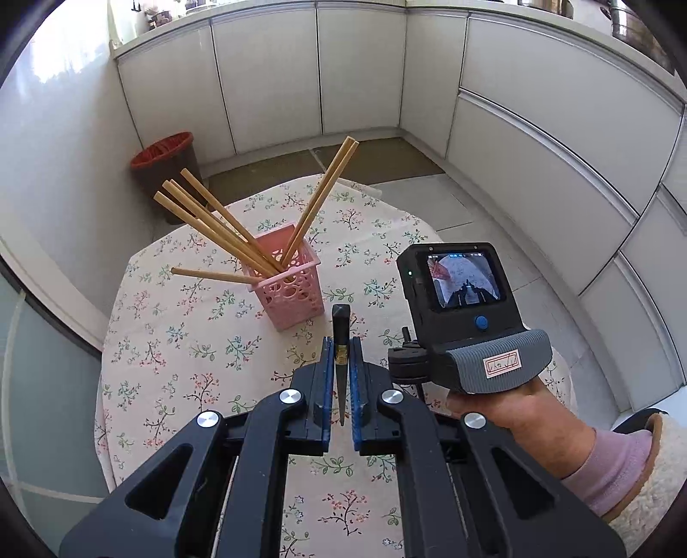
please estimate depth for the black chopstick seen at (341, 339)
[A] 3.0 inches
[B] 4.8 inches
[C] 7.6 inches
[D] 12.1 inches
-> [B] 4.8 inches
What's the range from the camera to the surface at (369, 479)?
[A] 8.6 inches
[B] 4.5 inches
[C] 32.5 inches
[D] 16.7 inches
-> [A] 8.6 inches
I'd like to know which is nearer the camera: the surface at (453, 90) or the pink perforated holder seen at (289, 287).
[A] the surface at (453, 90)
[B] the pink perforated holder seen at (289, 287)
-> [B] the pink perforated holder seen at (289, 287)
Estimate how far from the lens the surface at (560, 363) is.
[A] 7.2 inches
[B] 10.9 inches
-> [B] 10.9 inches
What depth would a depth sensor at the camera report for the surface at (321, 298)?
[A] 18.0 inches
[B] 12.6 inches
-> [B] 12.6 inches
Which is farther out, the surface at (346, 221) or the surface at (332, 86)?
[A] the surface at (346, 221)
[B] the surface at (332, 86)
-> [B] the surface at (332, 86)
Find the distance between the surface at (332, 235) and the camera.
[A] 17.0 inches
[B] 12.2 inches
-> [A] 17.0 inches
